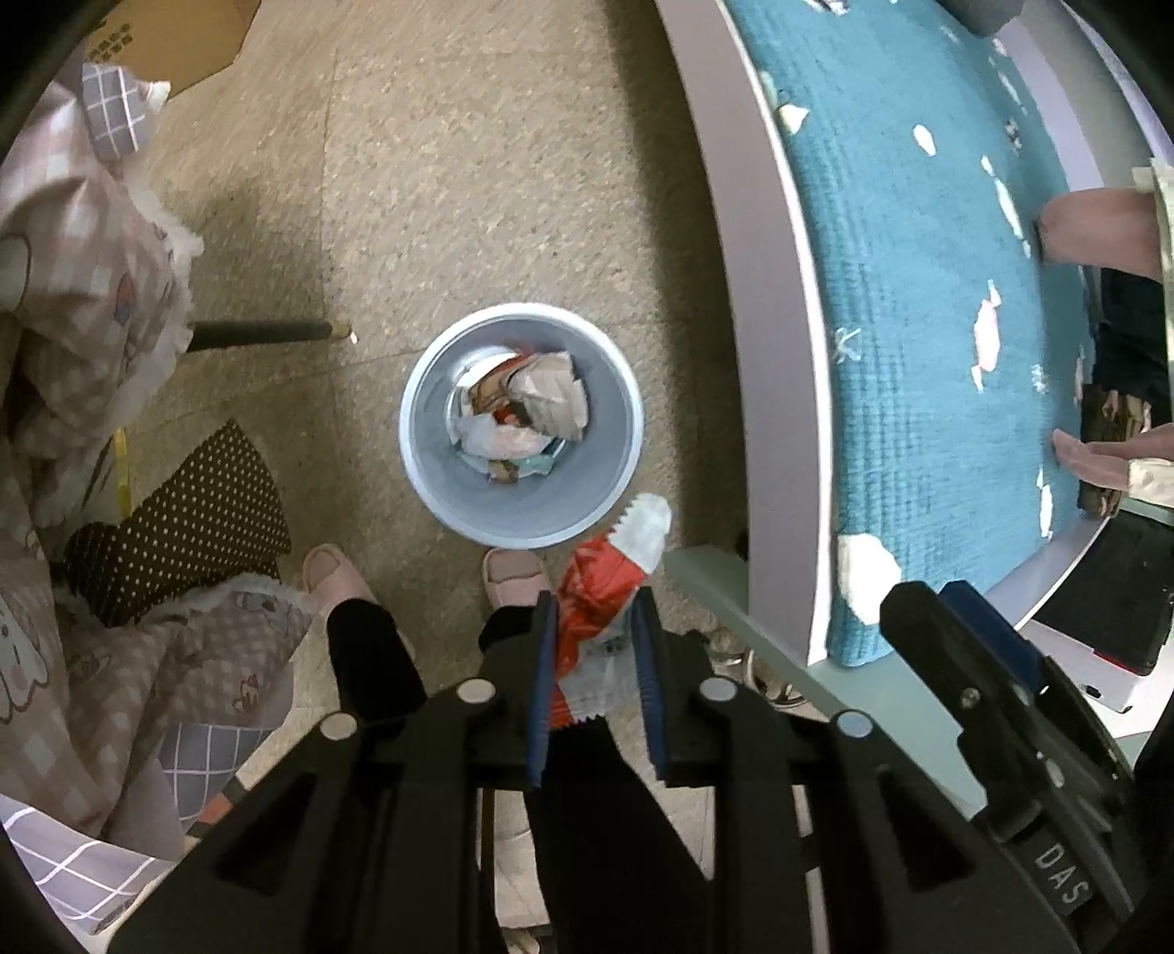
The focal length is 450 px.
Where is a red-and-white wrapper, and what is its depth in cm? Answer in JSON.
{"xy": [613, 580], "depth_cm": 10.5}
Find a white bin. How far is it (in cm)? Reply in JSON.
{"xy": [430, 470], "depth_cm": 46.4}
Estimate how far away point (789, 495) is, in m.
0.420
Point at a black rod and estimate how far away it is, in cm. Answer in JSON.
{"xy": [257, 335], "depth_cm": 35.8}
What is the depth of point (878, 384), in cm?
32.4
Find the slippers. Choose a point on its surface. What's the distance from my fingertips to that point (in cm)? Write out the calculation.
Where the fingertips would meet: at (589, 608), depth ≈ 13.1 cm
Slippers: at (514, 573), depth ≈ 70.3 cm
Ahead = object depth - fingertip depth = 70.3 - 13.1 = 57.2 cm
Right of the fingertips ≈ -12.0 cm
Down from the fingertips ≈ 9.6 cm
Distance = √(ahead² + right² + down²) = √(57.2² + (-12.0)² + 9.6²) = 59.2 cm
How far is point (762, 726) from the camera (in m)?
0.066
